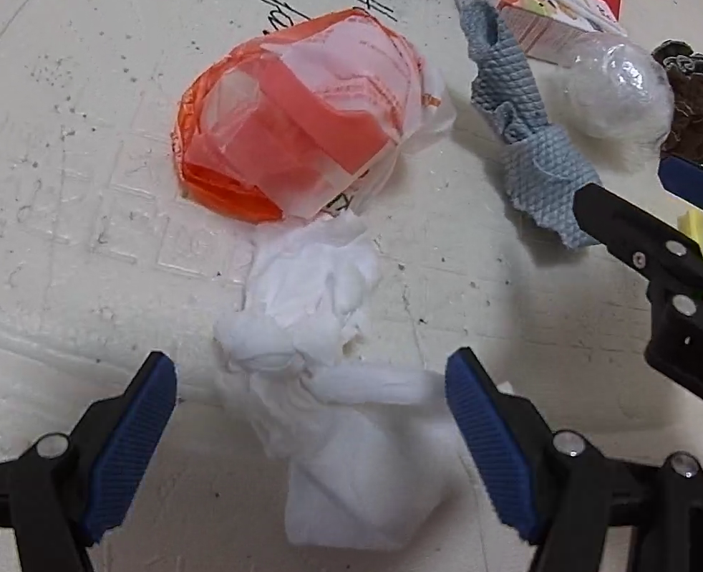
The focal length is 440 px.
Operator: Please tell me the depth of pixel (185, 150) as seen from the camera.
Robot: 132 mm
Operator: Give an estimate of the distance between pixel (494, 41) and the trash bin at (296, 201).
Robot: I can't see the trash bin here.
Operator: How far from the camera would you say pixel (67, 96) is?
Robot: 135 mm
Operator: At which pixel can you see the crumpled white tissue, and how far away, in millimeters?
Robot: (320, 350), 121 mm
